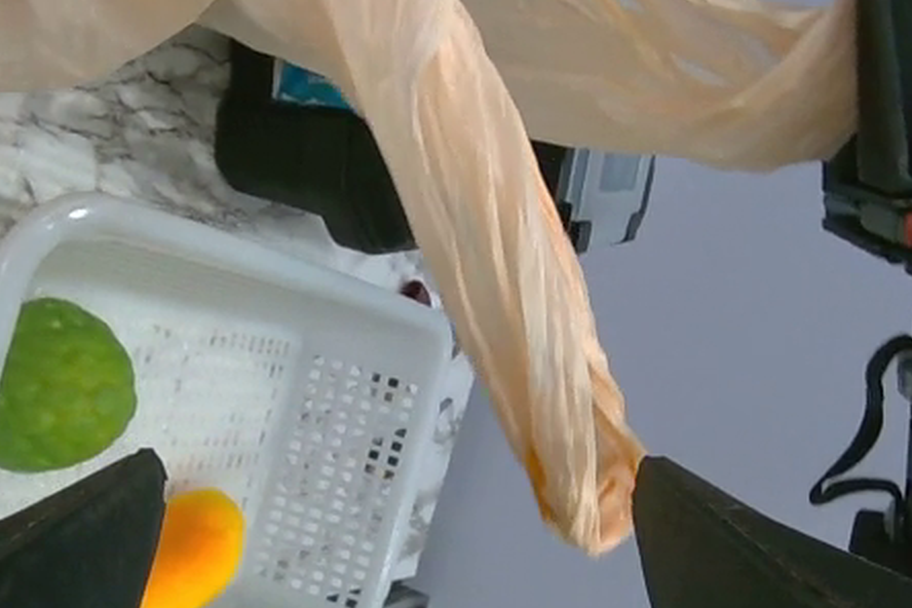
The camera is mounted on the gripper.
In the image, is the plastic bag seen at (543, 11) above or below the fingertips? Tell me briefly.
In the image, the plastic bag seen at (543, 11) is above the fingertips.
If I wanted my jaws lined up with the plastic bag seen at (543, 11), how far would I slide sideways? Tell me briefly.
Should be 4.0 centimeters right.
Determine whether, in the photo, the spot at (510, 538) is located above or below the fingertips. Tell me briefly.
In the photo, the spot at (510, 538) is below the fingertips.
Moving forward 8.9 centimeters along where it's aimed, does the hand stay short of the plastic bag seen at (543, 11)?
yep
